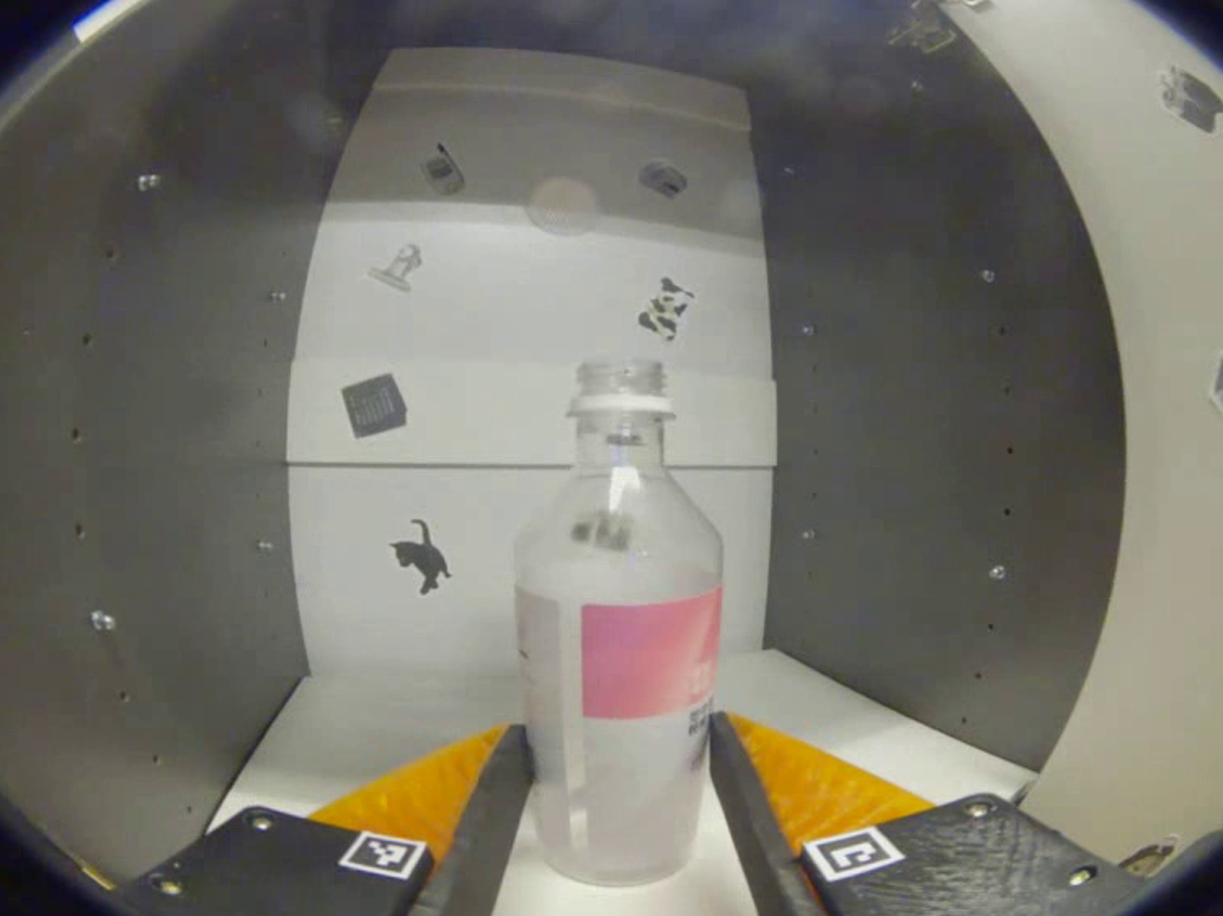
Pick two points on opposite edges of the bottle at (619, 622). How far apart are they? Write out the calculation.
Real size ~ 5.0 cm
Edge pixels: (516, 622), (719, 622)
Size in pixels = 719 - 516 = 203 px
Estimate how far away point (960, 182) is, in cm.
20.7
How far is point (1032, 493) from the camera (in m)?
0.19
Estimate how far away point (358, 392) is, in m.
0.33
